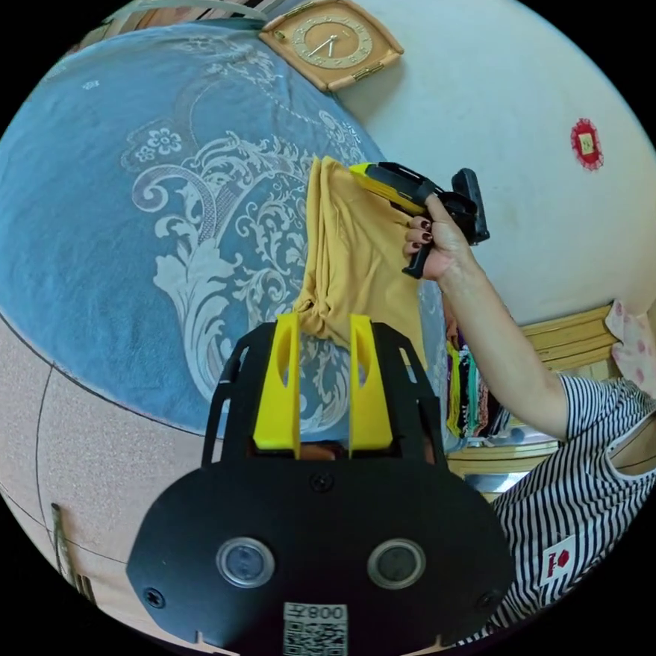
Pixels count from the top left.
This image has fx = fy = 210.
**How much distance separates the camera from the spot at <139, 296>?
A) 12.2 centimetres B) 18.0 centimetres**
B

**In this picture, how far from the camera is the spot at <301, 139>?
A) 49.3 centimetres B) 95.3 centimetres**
A

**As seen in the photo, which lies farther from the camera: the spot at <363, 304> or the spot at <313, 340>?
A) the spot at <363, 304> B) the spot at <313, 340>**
A

